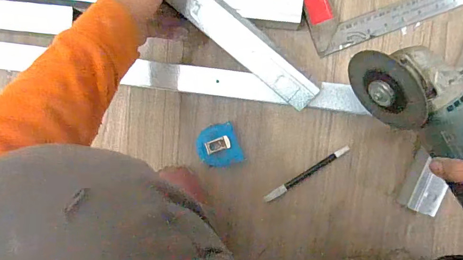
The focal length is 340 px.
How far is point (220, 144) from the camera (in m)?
0.477
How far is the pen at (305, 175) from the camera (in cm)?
50.3
